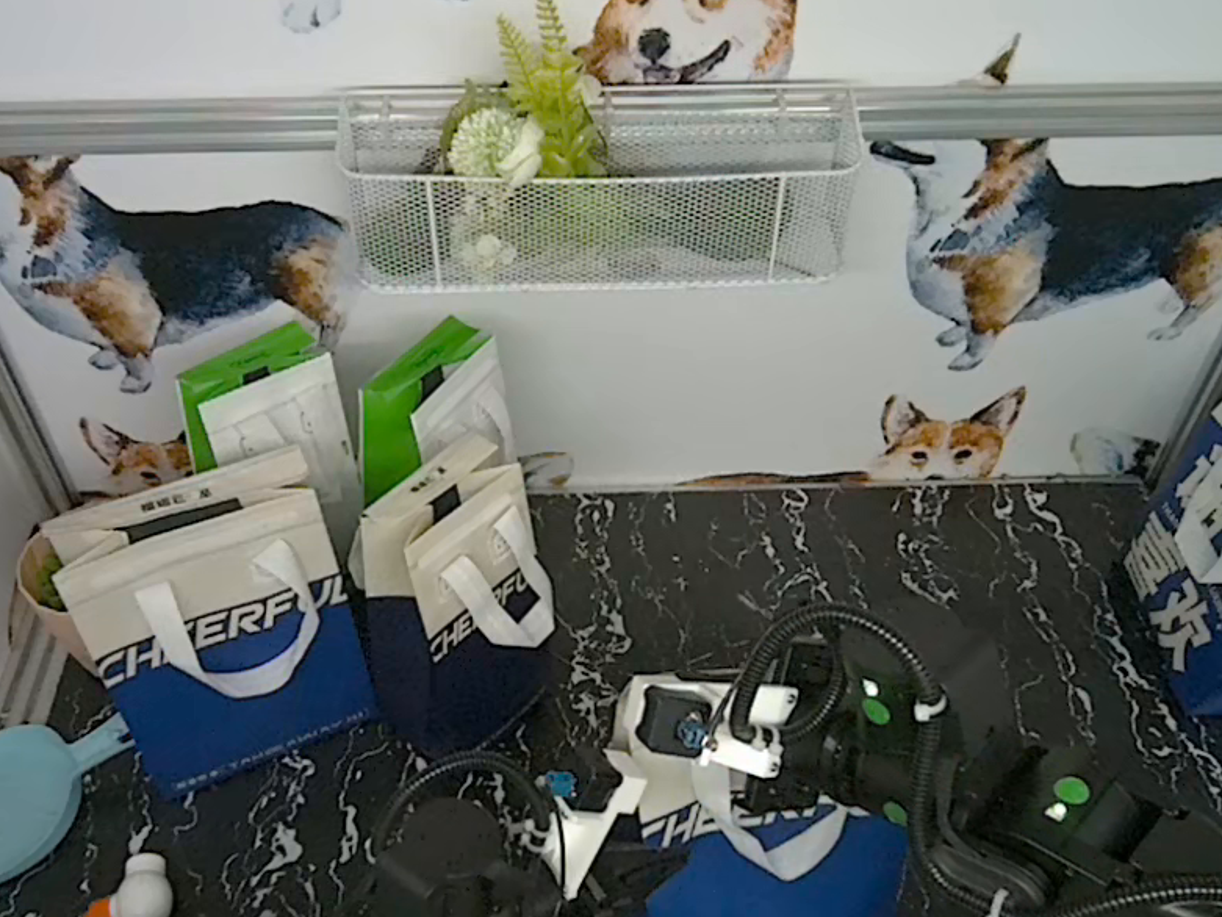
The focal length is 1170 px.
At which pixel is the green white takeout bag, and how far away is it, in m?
(273, 399), 0.966 m
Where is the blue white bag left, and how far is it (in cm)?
(215, 612), 90.4 cm
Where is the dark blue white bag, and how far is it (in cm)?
(459, 626), 90.1 cm
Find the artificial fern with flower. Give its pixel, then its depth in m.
(496, 151), 0.844 m
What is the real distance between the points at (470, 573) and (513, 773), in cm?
22.0
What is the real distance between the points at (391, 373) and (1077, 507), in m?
0.741
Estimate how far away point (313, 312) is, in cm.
110.6
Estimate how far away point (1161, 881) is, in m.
0.504
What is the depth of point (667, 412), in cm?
121.7
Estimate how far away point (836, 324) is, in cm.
113.7
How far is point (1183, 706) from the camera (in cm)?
105.4
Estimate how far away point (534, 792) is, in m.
0.695
